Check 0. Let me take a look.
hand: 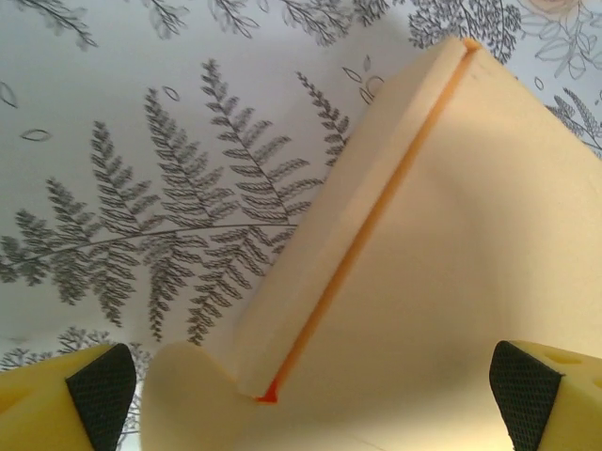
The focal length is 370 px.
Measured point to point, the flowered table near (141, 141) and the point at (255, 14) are 5.3 cm apart.
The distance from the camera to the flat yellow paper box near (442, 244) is 9.5 cm.
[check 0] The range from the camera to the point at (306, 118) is 12.2 cm.
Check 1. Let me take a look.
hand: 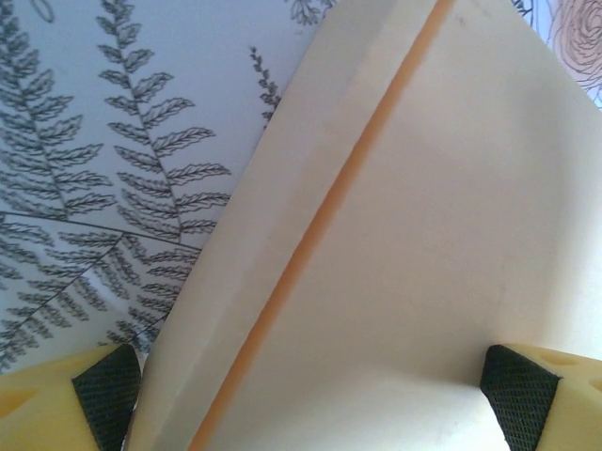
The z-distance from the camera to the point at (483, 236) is 8.6 cm.
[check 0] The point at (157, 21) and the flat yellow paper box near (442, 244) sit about 10.3 cm from each other.
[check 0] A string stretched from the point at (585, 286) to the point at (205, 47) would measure 13.8 cm.
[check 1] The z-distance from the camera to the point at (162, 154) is 8.4 cm.
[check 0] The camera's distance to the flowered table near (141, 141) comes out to 10.9 cm.
